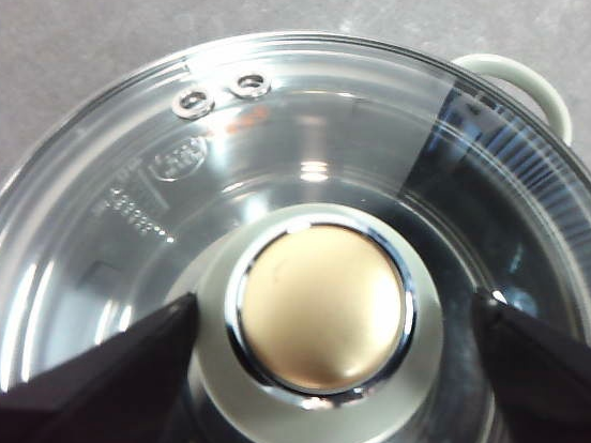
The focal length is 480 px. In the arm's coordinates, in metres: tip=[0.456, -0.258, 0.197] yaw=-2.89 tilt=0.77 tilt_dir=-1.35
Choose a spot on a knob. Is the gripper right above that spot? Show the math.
Knob: at (323, 309)
Going straight down, the gripper lands at: (334, 306)
Offset right in the picture: about -0.003 m
Offset up in the picture: about -0.005 m
Picture right, in the arm's axes = (cos(yaw), sin(yaw)) = (cos(-2.89), sin(-2.89)) = (-0.969, -0.249)
Picture up, in the arm's axes = (-sin(yaw), cos(yaw)) = (0.249, -0.969)
Move = offset right * picture right + offset up * picture up = -0.003 * (-0.969, -0.249) + (-0.005) * (0.249, -0.969) = (0.002, 0.006) m
New position = tip + move = (0.456, -0.258) + (0.002, 0.006) = (0.458, -0.252) m
Length of the move = sqrt(0.002^2 + 0.006^2) = 0.006 m
Lined up (within 0.02 m)? 0.006 < 0.02, so yes
